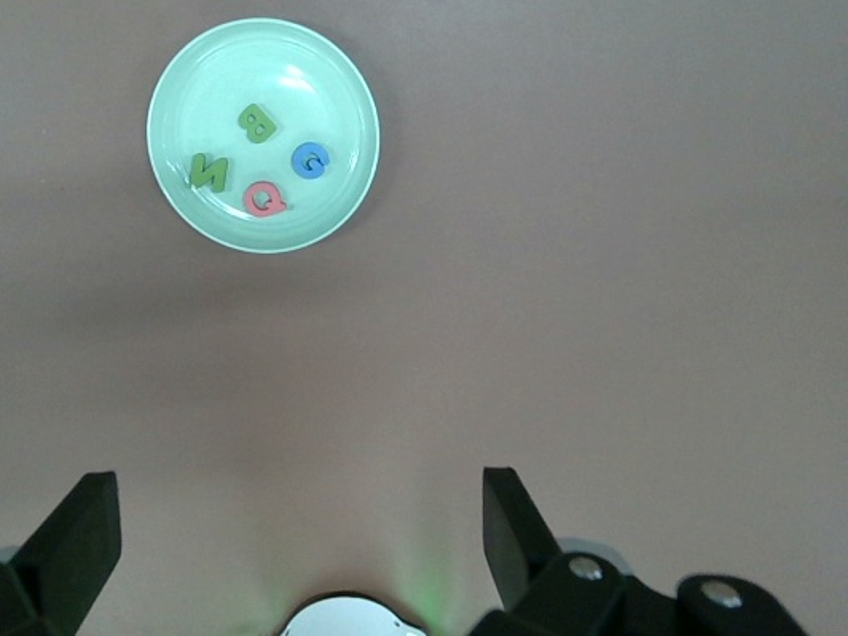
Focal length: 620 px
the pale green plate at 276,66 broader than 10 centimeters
yes
